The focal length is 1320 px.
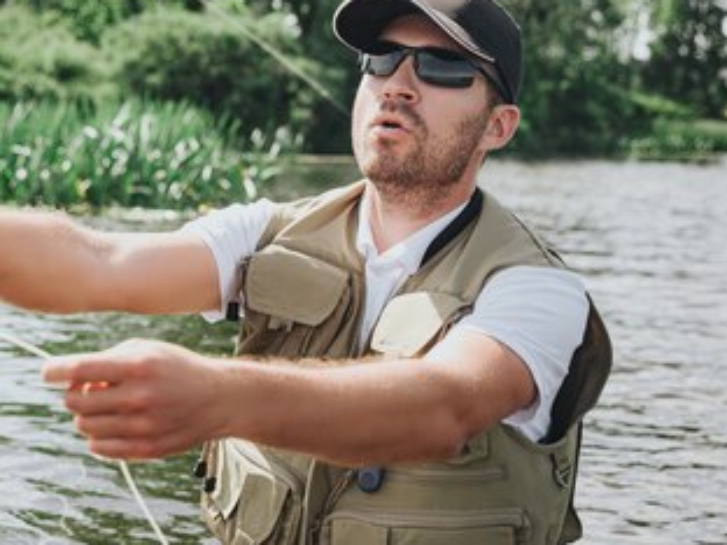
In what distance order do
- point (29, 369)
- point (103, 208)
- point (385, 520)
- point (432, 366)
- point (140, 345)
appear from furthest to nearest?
point (103, 208) → point (29, 369) → point (385, 520) → point (432, 366) → point (140, 345)

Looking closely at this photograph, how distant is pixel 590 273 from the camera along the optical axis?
14489mm

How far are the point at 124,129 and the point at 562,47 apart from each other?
137ft

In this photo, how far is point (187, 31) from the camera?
3371 cm

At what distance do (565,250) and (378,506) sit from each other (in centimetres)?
1407

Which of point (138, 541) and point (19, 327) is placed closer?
point (138, 541)

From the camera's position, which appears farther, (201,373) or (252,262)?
(252,262)

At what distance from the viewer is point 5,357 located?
8899 millimetres

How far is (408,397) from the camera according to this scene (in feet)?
6.85

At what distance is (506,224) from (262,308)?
55 centimetres

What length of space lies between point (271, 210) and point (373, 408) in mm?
1127

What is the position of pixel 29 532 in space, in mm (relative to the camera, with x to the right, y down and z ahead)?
(-1397, 1089, 5409)

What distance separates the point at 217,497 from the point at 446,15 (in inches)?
46.5

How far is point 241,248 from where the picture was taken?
2.99m

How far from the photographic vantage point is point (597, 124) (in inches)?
2253

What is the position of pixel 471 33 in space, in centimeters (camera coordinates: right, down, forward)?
(23, -50, 281)

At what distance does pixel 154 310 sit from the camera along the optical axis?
2.97 meters

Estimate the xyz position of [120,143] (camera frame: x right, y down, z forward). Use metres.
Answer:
(-3.07, -1.63, 16.42)

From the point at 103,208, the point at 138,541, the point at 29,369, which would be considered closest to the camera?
the point at 138,541

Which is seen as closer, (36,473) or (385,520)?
(385,520)

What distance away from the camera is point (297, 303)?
281 centimetres

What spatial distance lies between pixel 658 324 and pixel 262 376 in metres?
9.86

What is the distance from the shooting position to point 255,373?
189cm
